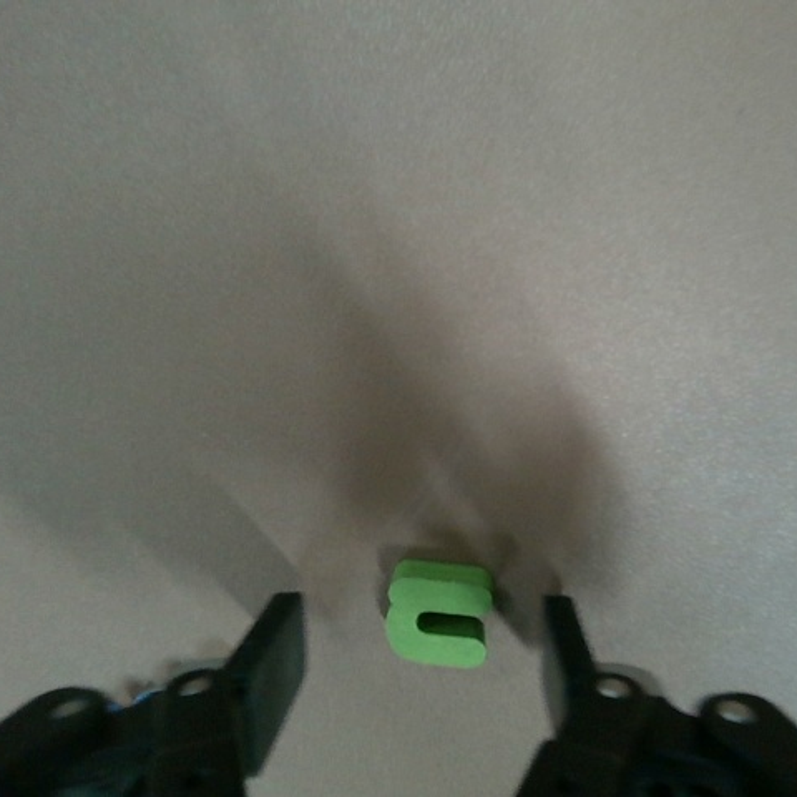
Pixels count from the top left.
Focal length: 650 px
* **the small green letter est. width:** 2.4 cm
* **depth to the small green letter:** 14.8 cm
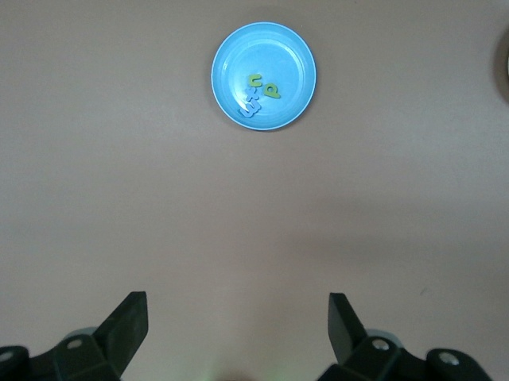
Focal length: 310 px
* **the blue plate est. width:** 20.1 cm
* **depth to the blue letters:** 60.6 cm
